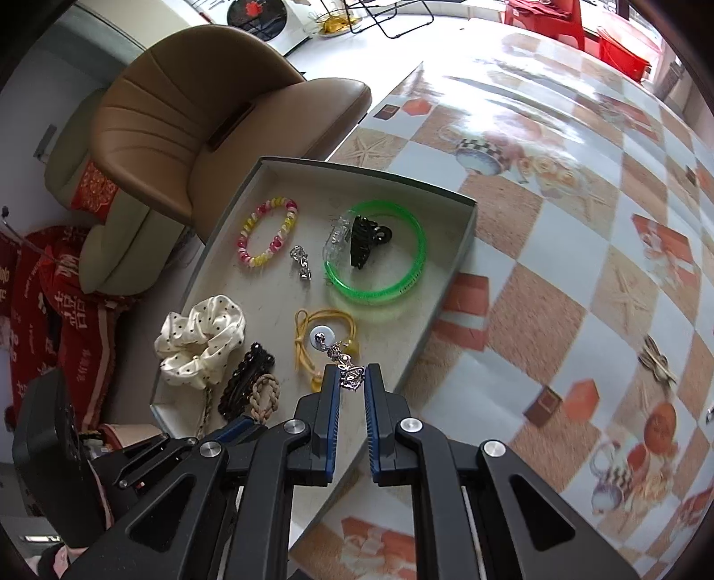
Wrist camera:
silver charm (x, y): [350, 377]
